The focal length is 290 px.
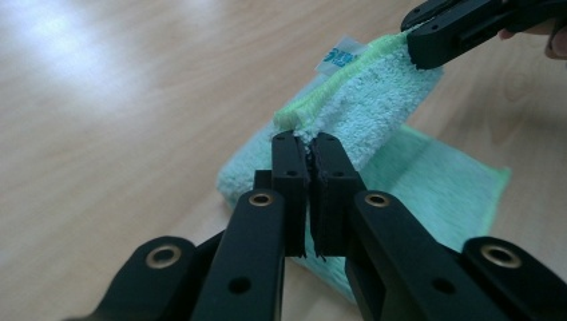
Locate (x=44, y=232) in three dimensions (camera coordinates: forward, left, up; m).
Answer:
(0.164, 0.136, -0.041)

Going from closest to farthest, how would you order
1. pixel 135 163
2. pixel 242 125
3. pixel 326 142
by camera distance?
pixel 326 142 → pixel 135 163 → pixel 242 125

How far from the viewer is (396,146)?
20.3 centimetres

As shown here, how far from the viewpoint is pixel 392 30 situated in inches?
11.72

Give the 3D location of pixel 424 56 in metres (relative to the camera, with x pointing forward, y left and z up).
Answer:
(0.141, -0.069, 0.051)

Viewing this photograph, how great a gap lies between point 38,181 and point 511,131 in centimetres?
33.2

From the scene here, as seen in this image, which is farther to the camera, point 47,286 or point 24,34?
point 24,34

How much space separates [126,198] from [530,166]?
10.60 inches

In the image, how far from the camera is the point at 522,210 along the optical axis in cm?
17.9

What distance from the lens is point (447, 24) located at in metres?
0.131

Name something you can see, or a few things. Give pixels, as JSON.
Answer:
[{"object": "small white label", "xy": [344, 55]}]

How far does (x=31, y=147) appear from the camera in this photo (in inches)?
7.80

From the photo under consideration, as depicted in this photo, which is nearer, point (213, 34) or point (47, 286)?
point (47, 286)

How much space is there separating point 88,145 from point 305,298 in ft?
0.578

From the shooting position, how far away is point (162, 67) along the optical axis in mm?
253

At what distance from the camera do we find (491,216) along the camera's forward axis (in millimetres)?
177

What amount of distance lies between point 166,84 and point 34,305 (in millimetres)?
167

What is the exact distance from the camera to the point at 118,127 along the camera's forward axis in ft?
0.691
